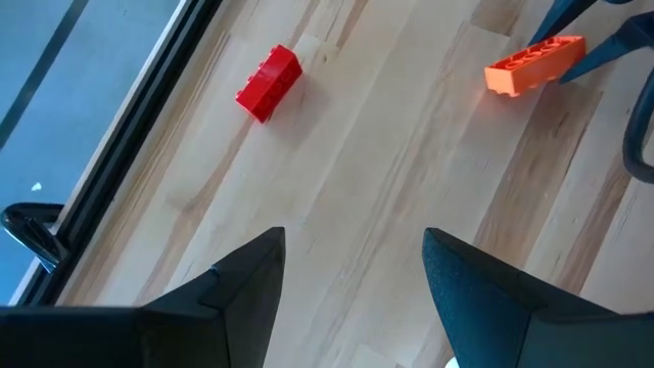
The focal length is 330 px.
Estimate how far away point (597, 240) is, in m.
0.26
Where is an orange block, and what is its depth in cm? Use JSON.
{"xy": [539, 64], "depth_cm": 24.9}
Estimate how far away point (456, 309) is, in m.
0.08
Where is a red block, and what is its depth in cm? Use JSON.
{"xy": [278, 73], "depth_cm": 28.4}
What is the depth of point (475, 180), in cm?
27.5
